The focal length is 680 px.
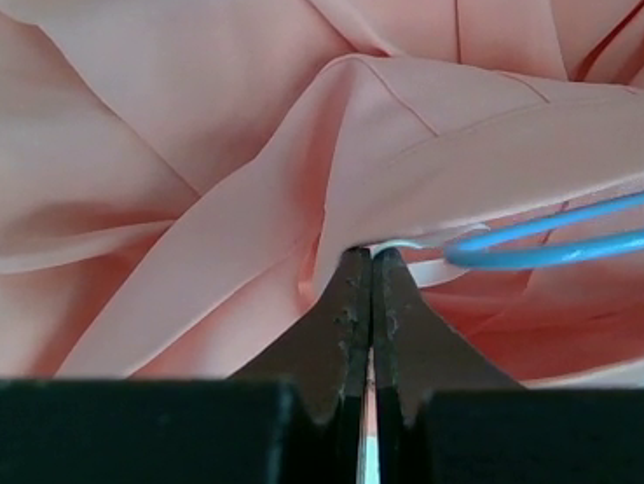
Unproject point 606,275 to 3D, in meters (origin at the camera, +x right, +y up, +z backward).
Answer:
(0.098, -0.011, -0.233)

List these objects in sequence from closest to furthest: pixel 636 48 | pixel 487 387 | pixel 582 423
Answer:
pixel 582 423
pixel 487 387
pixel 636 48

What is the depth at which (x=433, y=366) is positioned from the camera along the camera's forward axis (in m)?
0.09

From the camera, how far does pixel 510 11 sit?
23.3 centimetres

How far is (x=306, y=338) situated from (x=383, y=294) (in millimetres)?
22

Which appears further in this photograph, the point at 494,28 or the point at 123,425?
the point at 494,28

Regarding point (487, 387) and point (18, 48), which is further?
point (18, 48)

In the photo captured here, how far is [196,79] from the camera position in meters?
0.23

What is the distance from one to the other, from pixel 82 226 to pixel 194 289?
0.07 meters

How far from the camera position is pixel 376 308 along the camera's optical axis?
111 mm

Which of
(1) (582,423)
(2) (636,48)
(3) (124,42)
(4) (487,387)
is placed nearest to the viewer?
(1) (582,423)

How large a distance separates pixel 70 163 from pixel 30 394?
0.725ft

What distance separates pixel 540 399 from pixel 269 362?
57 millimetres

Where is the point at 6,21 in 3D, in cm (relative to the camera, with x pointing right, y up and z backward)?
(-11.1, 7.7, -24.3)

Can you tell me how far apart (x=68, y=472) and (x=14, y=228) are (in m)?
0.23

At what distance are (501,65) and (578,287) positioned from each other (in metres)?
0.08

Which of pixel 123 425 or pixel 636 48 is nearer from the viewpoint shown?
pixel 123 425

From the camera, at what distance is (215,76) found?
9.02 inches

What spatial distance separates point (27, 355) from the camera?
25.9 centimetres

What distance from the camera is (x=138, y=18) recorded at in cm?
21.5

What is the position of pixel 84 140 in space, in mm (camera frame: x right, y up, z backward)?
(-82, 35, -241)

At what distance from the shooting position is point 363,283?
121 millimetres

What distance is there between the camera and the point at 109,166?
24.4cm
